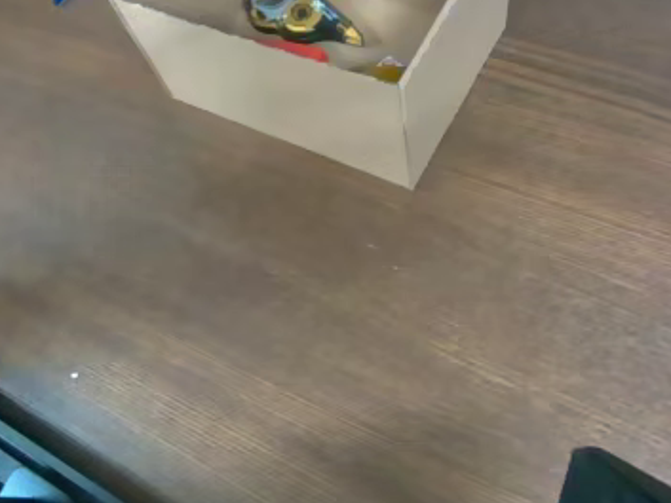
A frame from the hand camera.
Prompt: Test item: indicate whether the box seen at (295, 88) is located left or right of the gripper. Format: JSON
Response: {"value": "right"}

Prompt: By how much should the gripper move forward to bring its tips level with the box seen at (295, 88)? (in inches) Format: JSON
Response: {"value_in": 11}

